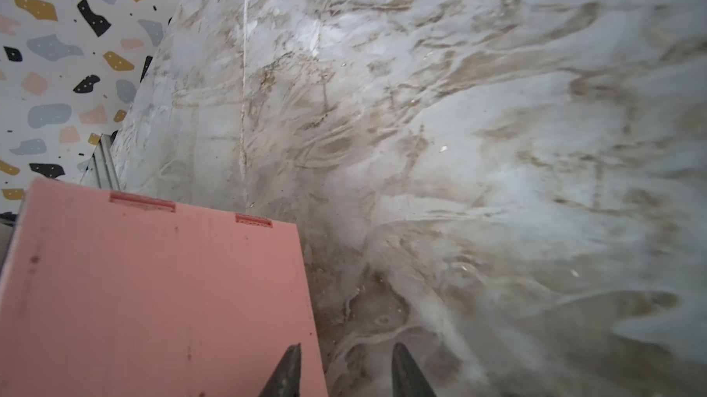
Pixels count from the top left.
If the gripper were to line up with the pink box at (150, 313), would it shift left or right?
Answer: left
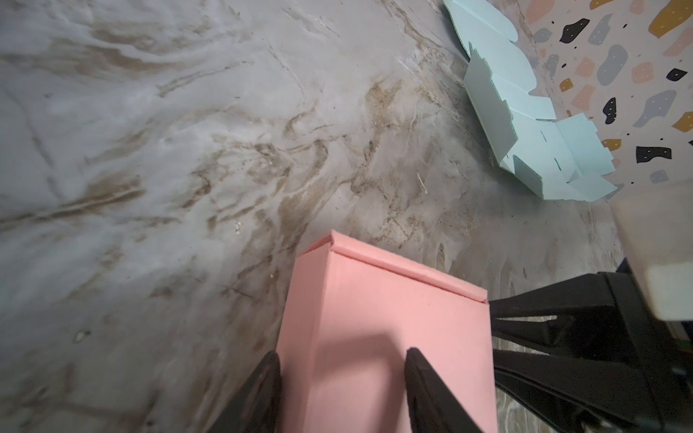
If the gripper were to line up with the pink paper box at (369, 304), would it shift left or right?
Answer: right
